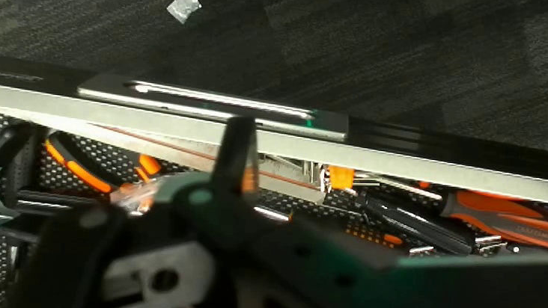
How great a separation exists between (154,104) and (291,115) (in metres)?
0.104

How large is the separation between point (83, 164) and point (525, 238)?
1.205 ft

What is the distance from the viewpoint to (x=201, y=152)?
1.484 feet

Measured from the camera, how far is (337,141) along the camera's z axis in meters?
0.404

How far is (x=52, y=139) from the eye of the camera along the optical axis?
47.3cm

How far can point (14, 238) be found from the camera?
51.6 centimetres

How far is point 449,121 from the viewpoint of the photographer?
1.242 m

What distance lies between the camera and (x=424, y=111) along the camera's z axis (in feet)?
4.081

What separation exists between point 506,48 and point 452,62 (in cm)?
12.1

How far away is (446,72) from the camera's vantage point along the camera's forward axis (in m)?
1.199

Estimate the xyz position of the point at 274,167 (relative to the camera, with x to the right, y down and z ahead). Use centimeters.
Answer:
(0.1, 1.1, 45.7)

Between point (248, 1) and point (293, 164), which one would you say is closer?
point (293, 164)

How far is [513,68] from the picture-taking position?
46.10 inches

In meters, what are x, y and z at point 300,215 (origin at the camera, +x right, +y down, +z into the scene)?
(0.024, 0.053, 0.474)

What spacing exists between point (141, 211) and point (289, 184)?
12.2 centimetres

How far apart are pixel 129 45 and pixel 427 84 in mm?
696

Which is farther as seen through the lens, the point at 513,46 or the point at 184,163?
the point at 513,46

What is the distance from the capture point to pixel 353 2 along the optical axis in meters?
1.172

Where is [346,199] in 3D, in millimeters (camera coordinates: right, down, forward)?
(62, 39, 460)

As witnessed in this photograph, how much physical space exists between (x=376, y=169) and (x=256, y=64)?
90.2 cm
